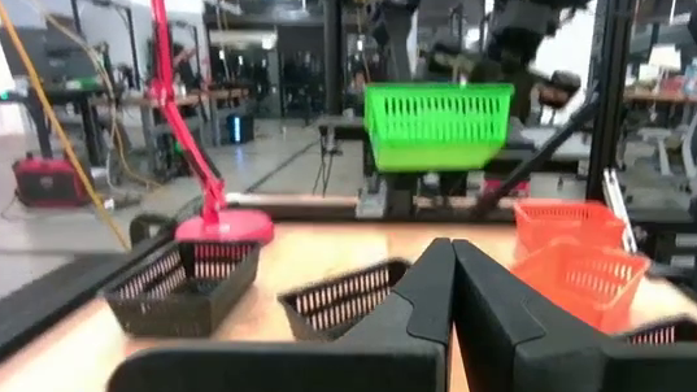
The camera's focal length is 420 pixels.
1. How far is the green slotted plastic basket @ <436, 122> from my fingertips? Tell me briefly.
Around 381 mm, I'd say.
